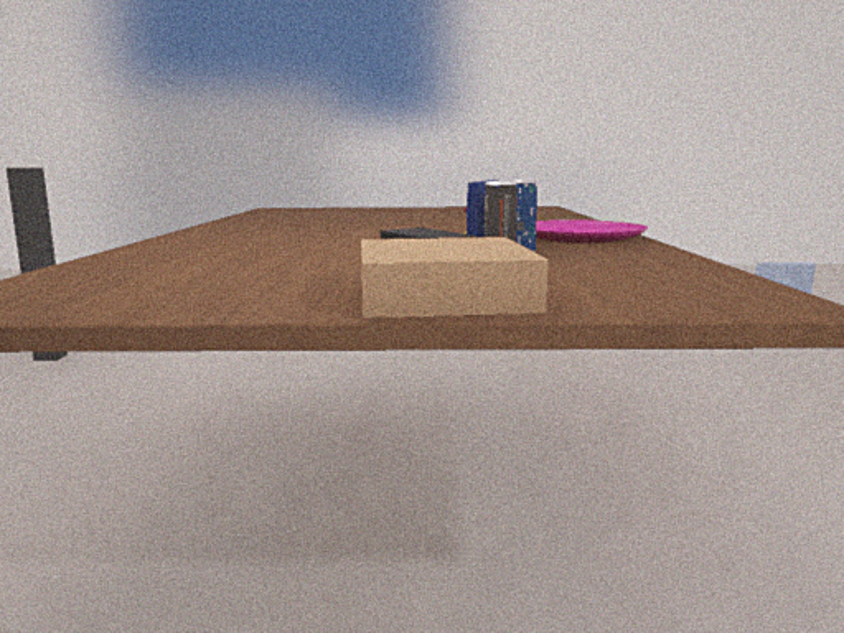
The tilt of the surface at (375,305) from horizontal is 90°.
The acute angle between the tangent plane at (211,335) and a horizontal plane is 89°.
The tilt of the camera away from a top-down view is 77°.
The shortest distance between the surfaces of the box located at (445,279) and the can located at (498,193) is 18 cm.
